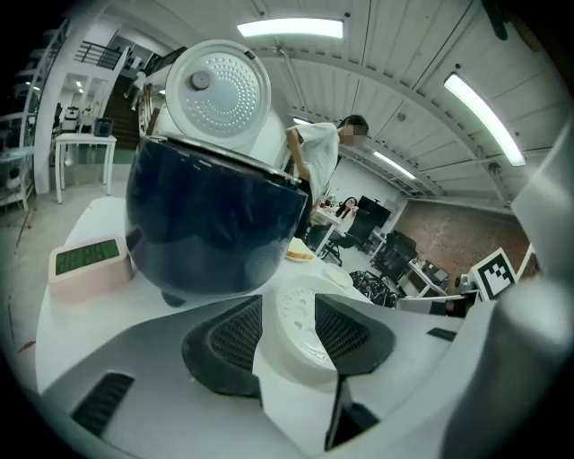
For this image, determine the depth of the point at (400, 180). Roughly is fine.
The depth is 140 in.
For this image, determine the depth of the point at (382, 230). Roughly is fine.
The depth is 176 in.
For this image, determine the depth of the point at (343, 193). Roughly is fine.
The depth is 178 in.
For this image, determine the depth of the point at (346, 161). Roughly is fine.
The depth is 166 in.
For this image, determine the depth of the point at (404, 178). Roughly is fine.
The depth is 131 in.
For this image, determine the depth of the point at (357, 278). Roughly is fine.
The depth is 58 in.
